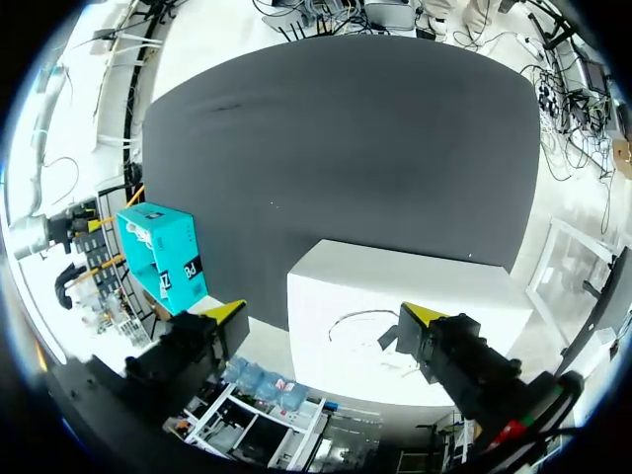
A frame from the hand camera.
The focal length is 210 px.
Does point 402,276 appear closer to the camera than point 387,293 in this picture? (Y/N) N
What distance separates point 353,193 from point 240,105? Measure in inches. 12.1 inches
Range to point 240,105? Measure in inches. 14.3 inches
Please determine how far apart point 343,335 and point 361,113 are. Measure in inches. 15.4 inches
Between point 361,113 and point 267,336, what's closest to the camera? Point 361,113
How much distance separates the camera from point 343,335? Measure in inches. 13.7 inches
